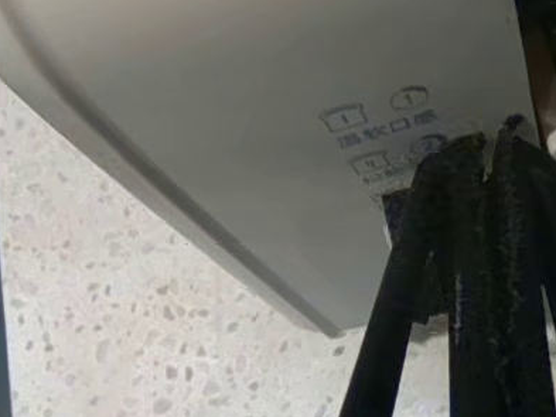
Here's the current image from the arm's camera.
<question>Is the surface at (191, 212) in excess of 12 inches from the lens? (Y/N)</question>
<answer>N.</answer>
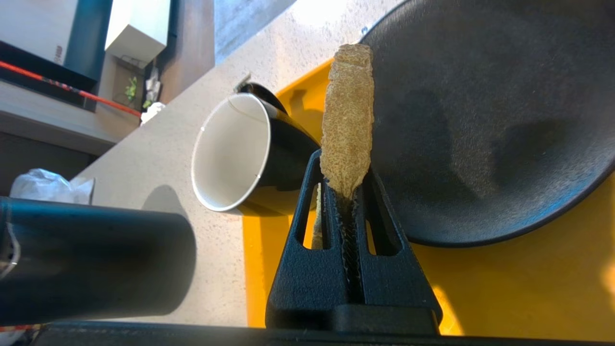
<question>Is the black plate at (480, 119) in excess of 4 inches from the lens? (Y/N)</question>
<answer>Y.</answer>
